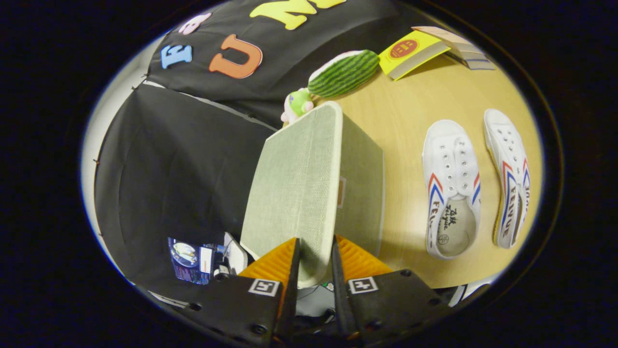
- depth excess of point [224, 95] over the watermelon-patterned plush at [344, 72] (cm): 46
- depth excess of point [390, 80] over point [345, 195] (cm): 18
- depth excess of the storage box at [363, 179] over point [325, 181] (cm): 5
- depth excess of point [306, 265] over point [272, 276] (cm): 5
- camera depth of the wooden table at [410, 116] (cm): 27
